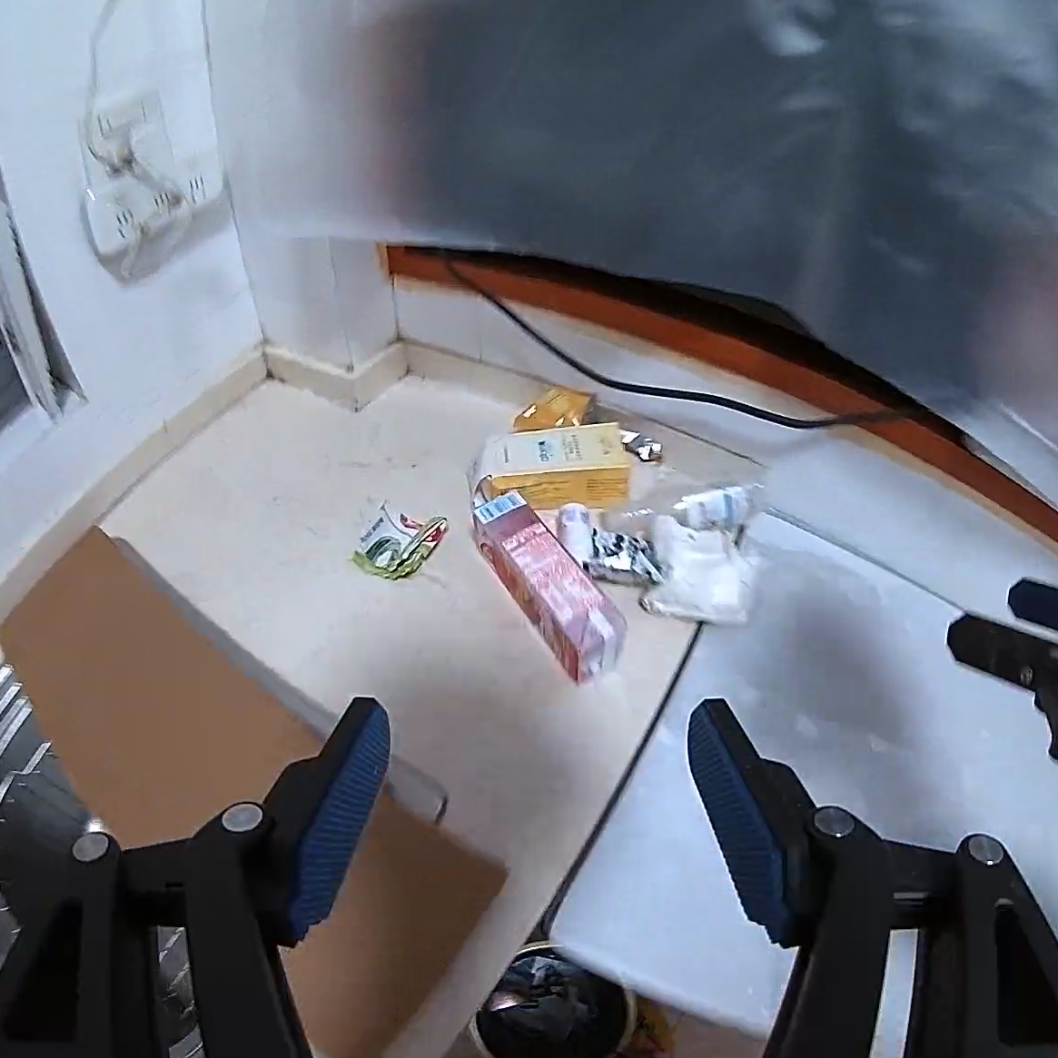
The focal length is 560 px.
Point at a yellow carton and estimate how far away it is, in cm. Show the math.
Pixel: (557, 466)
Endpoints: (477, 467), (629, 464)
Size in the image = √((629 − 477)² + (467 − 464)²) = 152 px
Physical size ≈ 12.2 cm
Depth = focal length × physical size / size in the image = 560 × 12.2 / 152 = 44.9 cm
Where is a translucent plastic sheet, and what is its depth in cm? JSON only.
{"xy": [839, 142], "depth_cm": 20.7}
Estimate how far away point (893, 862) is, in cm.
6.1
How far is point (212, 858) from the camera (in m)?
0.06
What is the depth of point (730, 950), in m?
0.26
